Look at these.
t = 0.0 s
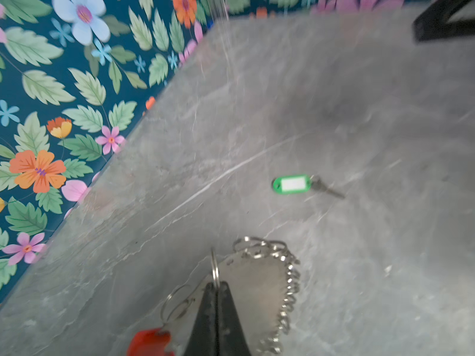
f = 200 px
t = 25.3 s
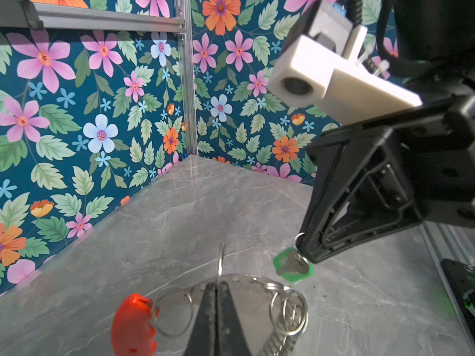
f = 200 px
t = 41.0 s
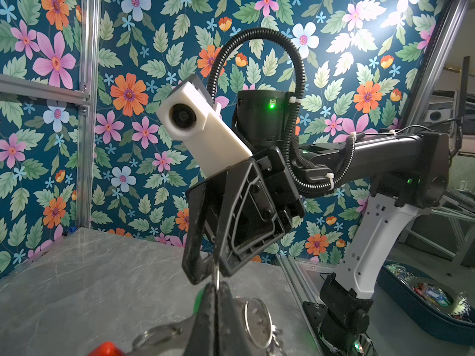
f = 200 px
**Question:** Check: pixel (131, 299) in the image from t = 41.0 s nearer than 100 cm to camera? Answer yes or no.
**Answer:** Yes.

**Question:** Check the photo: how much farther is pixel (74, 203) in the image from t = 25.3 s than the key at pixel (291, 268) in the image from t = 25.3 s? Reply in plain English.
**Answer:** 29.3 cm, approximately.

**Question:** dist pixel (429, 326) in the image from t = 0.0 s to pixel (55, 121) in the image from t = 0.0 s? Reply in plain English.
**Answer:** ~56.4 cm

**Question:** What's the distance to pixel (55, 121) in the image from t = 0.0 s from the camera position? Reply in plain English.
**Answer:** The depth is 33.3 cm.

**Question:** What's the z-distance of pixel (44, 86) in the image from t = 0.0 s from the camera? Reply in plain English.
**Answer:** I'd say 30.9 cm.

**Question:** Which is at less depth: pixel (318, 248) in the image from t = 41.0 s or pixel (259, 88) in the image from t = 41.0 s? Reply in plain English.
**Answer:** Pixel (259, 88) in the image from t = 41.0 s, I think.

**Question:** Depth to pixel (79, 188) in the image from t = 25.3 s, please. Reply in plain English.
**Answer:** 43.4 cm from the camera.

